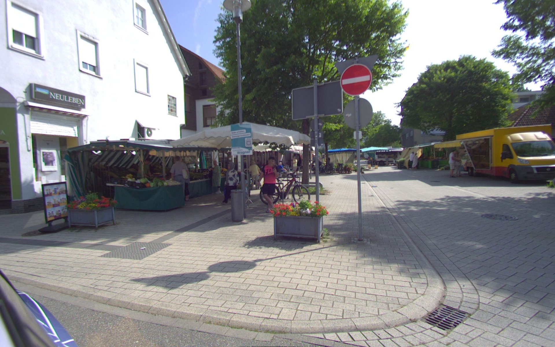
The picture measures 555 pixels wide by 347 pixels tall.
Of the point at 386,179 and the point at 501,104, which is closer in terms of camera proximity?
the point at 386,179

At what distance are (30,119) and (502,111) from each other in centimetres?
3152

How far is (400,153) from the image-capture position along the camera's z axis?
130 ft

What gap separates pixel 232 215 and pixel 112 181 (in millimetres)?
6211

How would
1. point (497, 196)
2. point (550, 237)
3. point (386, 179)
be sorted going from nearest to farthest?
point (550, 237) → point (497, 196) → point (386, 179)

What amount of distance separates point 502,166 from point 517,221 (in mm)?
10541

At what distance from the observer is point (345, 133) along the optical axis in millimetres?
29699

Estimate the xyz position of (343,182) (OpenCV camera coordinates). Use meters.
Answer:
(4.73, 0.62, 19.28)

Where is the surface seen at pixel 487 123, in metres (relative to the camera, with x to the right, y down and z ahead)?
(16.97, -3.79, 22.88)

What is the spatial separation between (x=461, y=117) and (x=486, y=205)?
21072 millimetres

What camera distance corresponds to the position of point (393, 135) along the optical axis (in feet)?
217

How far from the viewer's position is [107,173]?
11841mm

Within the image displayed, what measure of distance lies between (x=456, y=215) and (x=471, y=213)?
49 cm

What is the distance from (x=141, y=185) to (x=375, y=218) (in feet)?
23.3

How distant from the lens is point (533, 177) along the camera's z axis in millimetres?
13010

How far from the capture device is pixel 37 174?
10.7 meters

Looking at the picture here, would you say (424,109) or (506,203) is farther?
(424,109)

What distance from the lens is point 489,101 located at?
74.2 ft

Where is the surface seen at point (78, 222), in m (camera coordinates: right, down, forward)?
(-4.85, 1.20, 7.19)

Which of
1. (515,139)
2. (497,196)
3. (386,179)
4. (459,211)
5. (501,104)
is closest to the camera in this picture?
(459,211)

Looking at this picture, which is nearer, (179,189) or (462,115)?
(179,189)

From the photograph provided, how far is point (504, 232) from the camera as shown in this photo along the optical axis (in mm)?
5805

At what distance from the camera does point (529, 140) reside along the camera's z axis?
1408cm
